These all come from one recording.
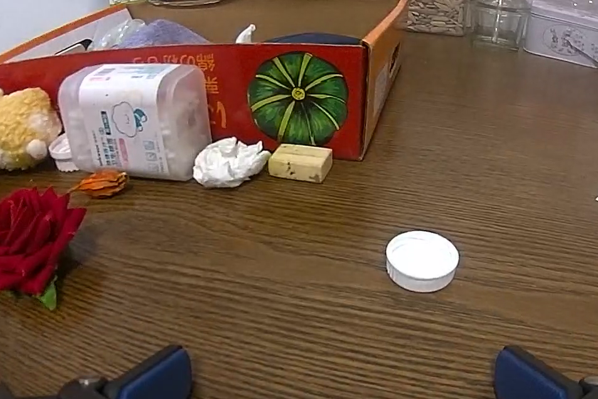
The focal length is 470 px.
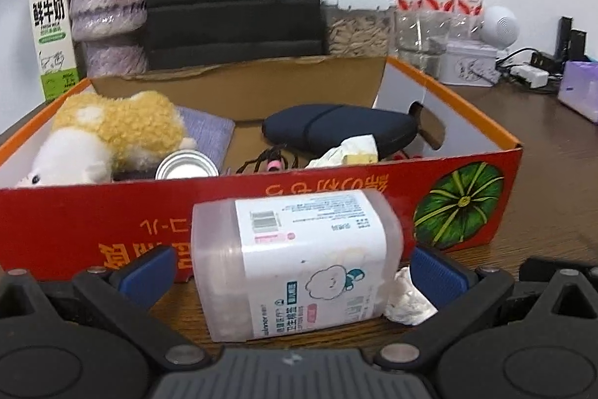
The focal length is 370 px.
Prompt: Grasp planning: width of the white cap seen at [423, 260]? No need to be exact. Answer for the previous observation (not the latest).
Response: The physical width of the white cap seen at [423, 260] comes out to 31 millimeters.

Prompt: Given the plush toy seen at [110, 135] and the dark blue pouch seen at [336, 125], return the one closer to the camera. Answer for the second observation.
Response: Weighing the plush toy seen at [110, 135] against the dark blue pouch seen at [336, 125] for camera distance, the nearer is the plush toy.

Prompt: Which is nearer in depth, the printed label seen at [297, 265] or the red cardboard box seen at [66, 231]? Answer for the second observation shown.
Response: From the camera's viewpoint, the closer of the printed label seen at [297, 265] and the red cardboard box seen at [66, 231] is the printed label.

